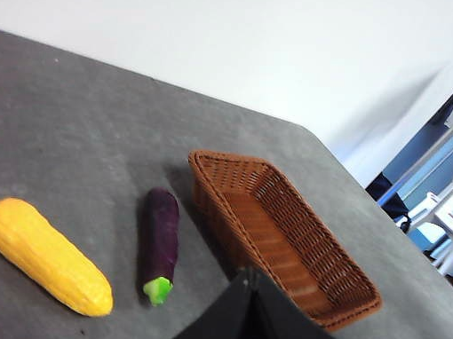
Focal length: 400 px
[INFO] the eggplant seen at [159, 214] along-axis offset from the fingertips: 304 mm
[INFO] side offset from the gripper to the eggplant: 104 mm to the left
